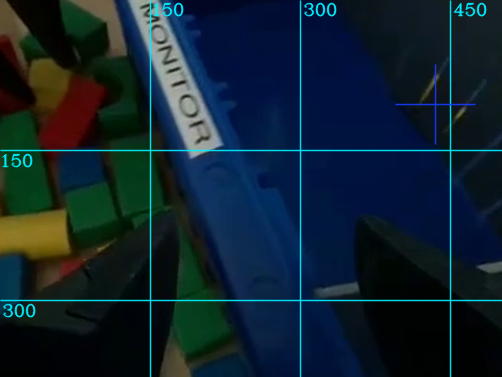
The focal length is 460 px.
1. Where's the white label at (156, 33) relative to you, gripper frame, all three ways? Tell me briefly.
Head 0.032 metres to the left, 0.040 metres up and 0.057 metres forward.
